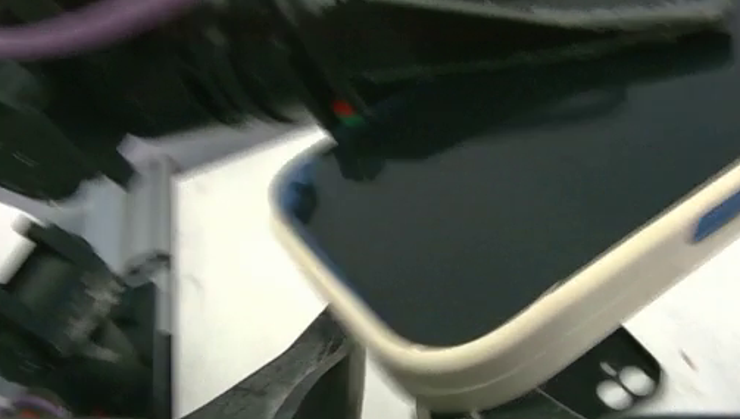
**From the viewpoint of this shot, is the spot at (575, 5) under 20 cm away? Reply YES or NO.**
YES

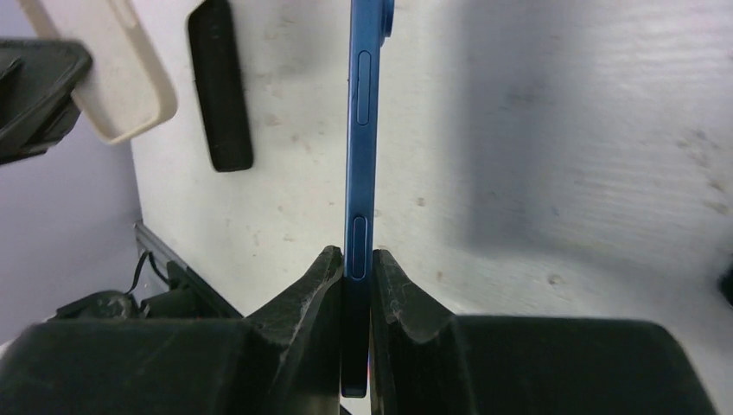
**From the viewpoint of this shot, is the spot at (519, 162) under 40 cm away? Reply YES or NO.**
YES

